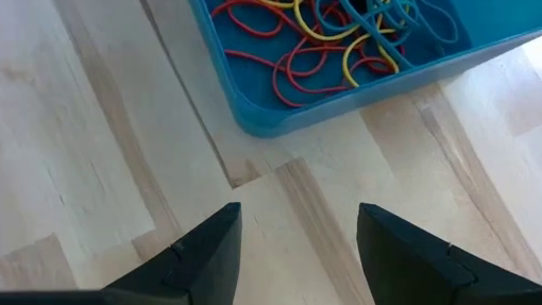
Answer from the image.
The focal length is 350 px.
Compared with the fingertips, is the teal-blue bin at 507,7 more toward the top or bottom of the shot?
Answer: top
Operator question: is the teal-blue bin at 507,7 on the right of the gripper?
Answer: yes
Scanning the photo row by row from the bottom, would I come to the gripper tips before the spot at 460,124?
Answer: yes
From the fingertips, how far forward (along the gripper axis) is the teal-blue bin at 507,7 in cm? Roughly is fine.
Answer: 14
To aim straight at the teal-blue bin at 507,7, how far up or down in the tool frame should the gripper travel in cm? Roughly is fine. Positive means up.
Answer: 7
